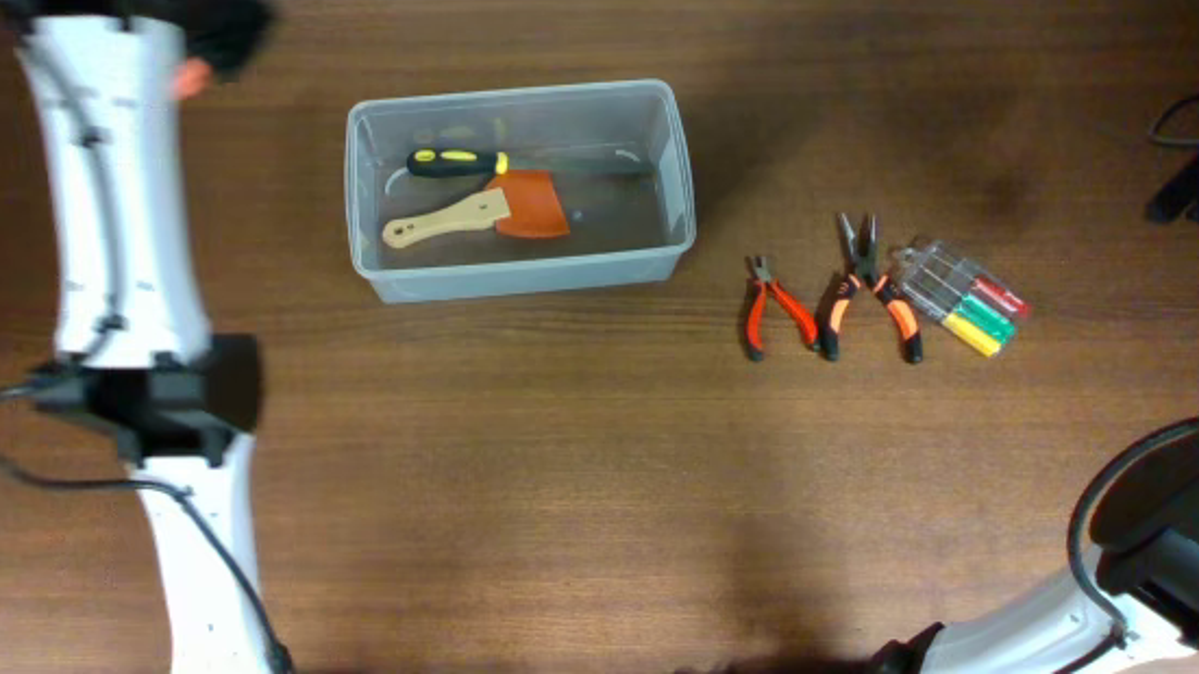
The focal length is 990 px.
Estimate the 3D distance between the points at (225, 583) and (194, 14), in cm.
35.8
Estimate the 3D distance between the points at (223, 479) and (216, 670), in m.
0.143
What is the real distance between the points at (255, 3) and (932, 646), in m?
0.642
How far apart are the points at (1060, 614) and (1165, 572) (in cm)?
8.2
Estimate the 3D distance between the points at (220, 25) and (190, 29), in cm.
3.5
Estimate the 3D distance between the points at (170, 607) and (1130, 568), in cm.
55.9
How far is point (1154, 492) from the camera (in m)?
0.497
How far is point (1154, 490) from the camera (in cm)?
49.8
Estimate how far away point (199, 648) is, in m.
0.650
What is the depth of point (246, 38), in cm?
67.1
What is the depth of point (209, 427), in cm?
58.5
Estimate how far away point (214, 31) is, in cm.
66.1
